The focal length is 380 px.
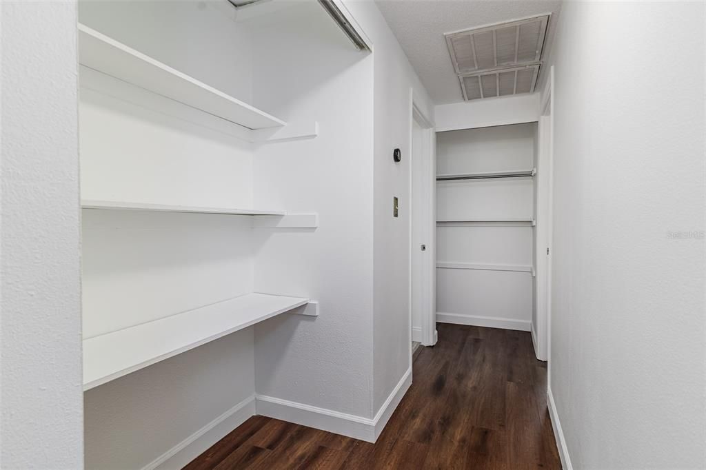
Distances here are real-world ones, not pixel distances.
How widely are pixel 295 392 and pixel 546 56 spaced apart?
2.79 m

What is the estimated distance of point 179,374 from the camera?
1.82 meters

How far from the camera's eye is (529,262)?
4188 millimetres

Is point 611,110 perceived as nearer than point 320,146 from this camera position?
Yes

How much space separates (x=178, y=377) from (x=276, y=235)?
90 centimetres

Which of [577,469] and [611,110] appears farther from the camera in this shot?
[577,469]

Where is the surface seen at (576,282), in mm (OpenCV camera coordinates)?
(954, 205, 1632)

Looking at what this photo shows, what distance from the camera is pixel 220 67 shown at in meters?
2.07

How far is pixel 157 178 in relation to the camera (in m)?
1.70

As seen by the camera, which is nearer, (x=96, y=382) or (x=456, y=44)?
(x=96, y=382)

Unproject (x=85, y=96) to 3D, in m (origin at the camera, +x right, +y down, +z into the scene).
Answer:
(-0.98, -0.51, 1.40)

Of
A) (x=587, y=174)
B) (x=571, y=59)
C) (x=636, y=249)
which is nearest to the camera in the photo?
(x=636, y=249)

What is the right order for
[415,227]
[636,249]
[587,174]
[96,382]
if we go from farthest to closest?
[415,227] > [587,174] > [96,382] > [636,249]

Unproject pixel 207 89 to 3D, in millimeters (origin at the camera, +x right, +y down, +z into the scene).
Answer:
(-609, -612, 1601)

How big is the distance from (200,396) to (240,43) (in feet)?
6.46

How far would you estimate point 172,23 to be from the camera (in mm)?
1770

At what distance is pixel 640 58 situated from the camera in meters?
0.90

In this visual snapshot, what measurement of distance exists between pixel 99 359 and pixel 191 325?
418 millimetres

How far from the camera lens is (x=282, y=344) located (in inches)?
89.0

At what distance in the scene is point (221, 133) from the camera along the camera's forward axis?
2.08 meters

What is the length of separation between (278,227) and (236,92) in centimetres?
82

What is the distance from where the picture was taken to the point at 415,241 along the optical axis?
367cm

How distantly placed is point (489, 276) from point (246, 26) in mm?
3475
